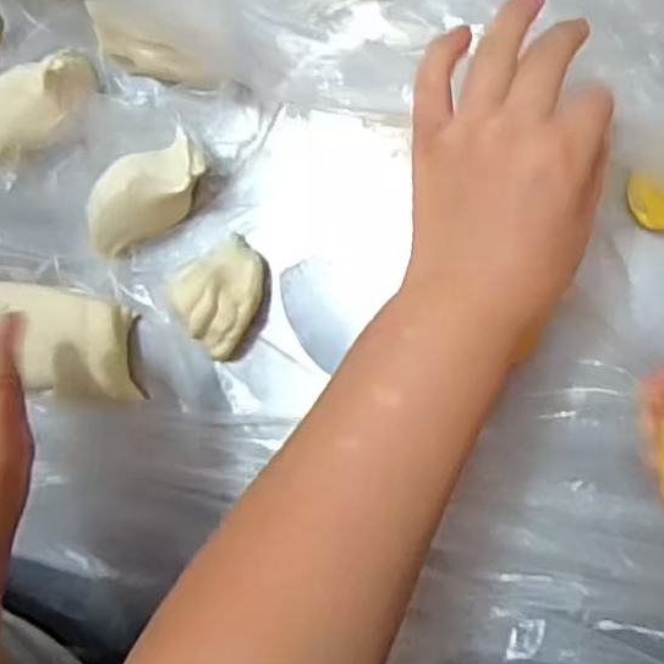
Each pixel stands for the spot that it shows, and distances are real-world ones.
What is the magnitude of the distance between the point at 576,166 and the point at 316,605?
18.9 cm

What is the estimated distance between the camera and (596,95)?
31.4 centimetres

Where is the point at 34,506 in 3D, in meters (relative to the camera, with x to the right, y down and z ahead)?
(-0.161, 0.093, 0.489)

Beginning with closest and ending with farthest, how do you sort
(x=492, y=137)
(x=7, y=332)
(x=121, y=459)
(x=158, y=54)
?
(x=492, y=137), (x=7, y=332), (x=158, y=54), (x=121, y=459)

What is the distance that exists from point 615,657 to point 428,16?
0.348 metres

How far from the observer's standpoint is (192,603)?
1.021 ft

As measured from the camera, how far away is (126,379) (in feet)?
1.598

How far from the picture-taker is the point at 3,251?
1.582 feet

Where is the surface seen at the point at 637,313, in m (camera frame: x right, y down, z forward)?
(0.172, -0.010, 0.426)

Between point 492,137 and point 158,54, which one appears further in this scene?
point 158,54

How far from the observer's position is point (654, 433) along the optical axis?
0.360m

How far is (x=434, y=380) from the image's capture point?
0.311 meters

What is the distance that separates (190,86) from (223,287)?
0.120 m

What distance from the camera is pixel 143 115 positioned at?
467 mm

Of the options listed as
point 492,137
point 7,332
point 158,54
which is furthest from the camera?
point 158,54

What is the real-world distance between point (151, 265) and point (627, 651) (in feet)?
1.101

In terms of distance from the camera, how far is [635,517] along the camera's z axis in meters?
0.432

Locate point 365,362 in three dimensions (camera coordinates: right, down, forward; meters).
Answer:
(0.014, 0.011, 0.320)

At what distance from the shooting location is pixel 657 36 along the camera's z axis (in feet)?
1.242

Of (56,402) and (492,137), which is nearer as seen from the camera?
(492,137)

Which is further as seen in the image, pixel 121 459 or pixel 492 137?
pixel 121 459

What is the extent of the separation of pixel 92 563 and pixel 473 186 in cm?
32.8

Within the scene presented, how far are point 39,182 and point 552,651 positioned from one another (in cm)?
39.1
